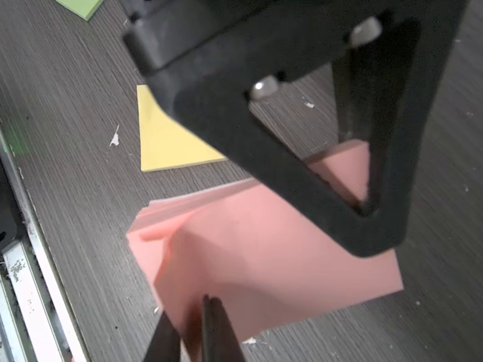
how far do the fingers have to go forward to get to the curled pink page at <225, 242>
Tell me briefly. 0.5 cm forward.
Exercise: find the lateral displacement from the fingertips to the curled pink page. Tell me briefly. Looks like 0.7 cm right.
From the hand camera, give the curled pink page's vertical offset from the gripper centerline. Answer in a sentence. Shift 2.2 cm up to line up.
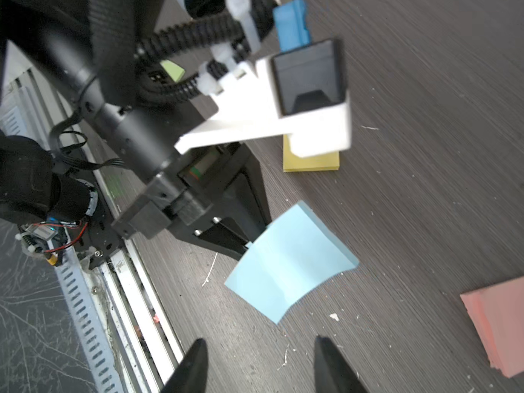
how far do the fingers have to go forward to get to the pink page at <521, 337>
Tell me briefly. 11.8 cm forward.
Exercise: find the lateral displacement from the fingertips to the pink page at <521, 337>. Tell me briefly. Looks like 26.6 cm right.
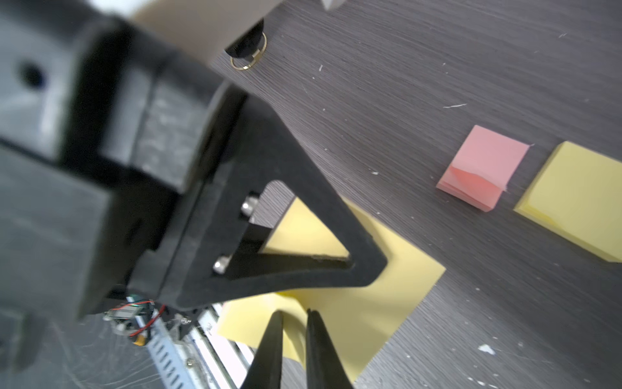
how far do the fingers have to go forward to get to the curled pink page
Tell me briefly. 15.2 cm forward.
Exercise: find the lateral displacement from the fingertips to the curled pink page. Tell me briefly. Looks like 18.6 cm right.
